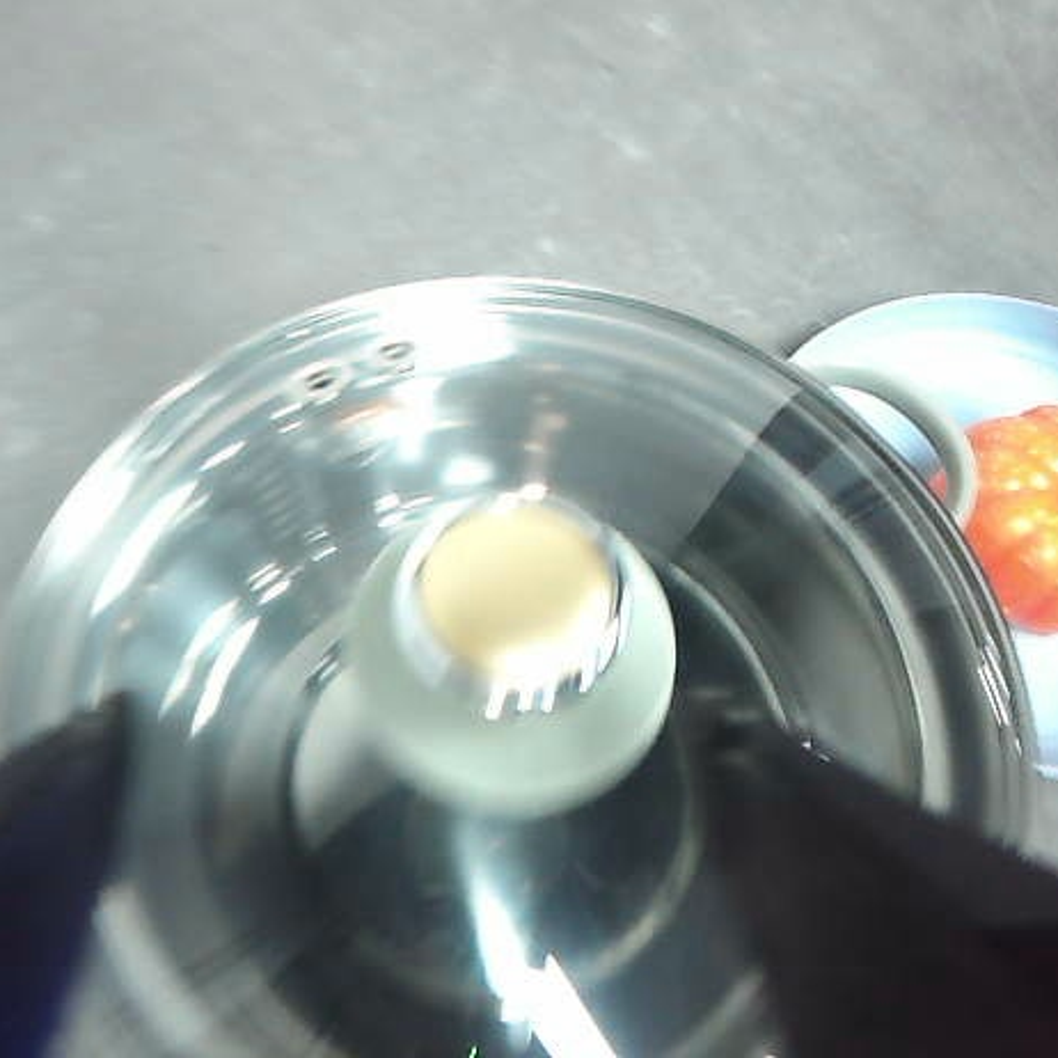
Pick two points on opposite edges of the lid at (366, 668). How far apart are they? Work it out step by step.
Physical size ≈ 24.5 cm
Edges: (8, 668), (1013, 668)
Apparent size = 1013 - 8 = 1005 px
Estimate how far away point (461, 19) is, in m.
0.58
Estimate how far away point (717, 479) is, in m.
0.30
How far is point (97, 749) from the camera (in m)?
0.11
